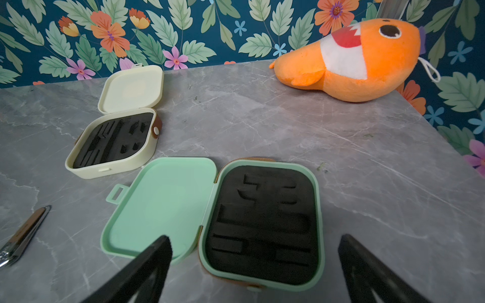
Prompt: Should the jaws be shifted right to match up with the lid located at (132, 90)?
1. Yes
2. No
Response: 2. No

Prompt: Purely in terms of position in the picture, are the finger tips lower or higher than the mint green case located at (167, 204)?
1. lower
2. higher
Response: 1. lower

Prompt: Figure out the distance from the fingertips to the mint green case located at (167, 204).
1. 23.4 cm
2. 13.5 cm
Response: 2. 13.5 cm

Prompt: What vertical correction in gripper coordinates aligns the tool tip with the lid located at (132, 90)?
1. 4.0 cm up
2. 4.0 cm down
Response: 1. 4.0 cm up

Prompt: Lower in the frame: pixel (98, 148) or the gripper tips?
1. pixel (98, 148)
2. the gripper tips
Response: 2. the gripper tips

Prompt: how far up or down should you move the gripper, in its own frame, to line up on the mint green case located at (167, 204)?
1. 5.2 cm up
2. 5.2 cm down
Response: 2. 5.2 cm down

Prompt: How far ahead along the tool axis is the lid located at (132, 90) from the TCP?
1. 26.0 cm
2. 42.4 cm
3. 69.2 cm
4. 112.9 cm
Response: 1. 26.0 cm

